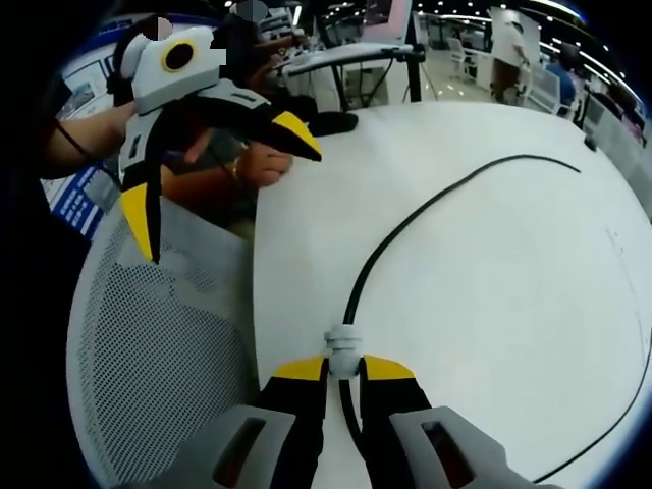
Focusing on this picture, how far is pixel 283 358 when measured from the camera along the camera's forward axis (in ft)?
0.572

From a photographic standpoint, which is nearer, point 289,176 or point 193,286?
point 193,286

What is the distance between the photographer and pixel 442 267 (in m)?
0.189

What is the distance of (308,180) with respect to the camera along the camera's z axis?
0.296m

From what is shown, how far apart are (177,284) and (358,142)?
33.5 cm

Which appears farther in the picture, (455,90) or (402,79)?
(455,90)

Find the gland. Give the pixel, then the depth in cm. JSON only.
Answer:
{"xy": [343, 347], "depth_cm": 11.0}

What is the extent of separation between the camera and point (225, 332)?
0.198 meters

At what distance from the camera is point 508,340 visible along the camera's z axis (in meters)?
0.136

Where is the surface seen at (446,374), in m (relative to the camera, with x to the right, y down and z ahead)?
(0.090, 0.099, 0.139)

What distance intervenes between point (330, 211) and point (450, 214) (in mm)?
142

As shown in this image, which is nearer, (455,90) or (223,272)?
(223,272)

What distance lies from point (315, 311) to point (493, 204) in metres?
0.247

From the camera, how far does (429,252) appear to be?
20.0cm

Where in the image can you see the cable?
(408,218)

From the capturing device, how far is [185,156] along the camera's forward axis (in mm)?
148

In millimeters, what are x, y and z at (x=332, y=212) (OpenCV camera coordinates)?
(-4, -49, 253)

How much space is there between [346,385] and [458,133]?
418mm

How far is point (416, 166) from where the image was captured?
270 mm
